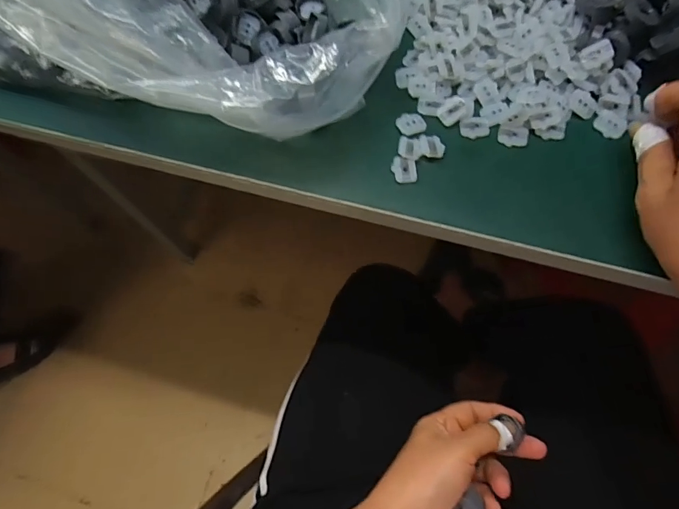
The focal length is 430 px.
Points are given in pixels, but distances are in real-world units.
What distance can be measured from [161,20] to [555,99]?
28.6 cm

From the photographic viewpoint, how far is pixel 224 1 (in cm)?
36.1

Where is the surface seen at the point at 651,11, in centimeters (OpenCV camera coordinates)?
(23.7, -18.4, 31.2)

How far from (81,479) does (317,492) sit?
0.712m

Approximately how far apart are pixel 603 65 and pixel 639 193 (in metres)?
0.117

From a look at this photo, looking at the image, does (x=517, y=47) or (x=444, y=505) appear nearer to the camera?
(x=444, y=505)

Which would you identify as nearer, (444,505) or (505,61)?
(444,505)

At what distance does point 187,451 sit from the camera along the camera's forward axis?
983mm

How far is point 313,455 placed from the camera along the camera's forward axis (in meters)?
0.509

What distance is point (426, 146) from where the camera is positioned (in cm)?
32.3

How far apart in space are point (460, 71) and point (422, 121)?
0.183 ft

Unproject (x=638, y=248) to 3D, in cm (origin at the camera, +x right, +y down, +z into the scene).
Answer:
(19.9, -0.4, 27.4)

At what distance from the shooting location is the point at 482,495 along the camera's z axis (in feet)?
0.997

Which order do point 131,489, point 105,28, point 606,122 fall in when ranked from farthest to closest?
point 131,489 > point 606,122 > point 105,28

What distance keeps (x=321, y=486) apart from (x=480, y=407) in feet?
0.794

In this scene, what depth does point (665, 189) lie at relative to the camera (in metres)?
0.248

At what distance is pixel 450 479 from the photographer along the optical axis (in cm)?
28.7

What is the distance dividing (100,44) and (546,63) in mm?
318

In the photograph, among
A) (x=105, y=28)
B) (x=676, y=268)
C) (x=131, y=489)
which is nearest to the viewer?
(x=676, y=268)

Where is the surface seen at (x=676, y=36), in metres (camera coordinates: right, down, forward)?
(0.245, -0.159, 0.297)

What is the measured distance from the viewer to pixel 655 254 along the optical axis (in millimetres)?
260

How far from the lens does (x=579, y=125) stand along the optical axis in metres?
0.324
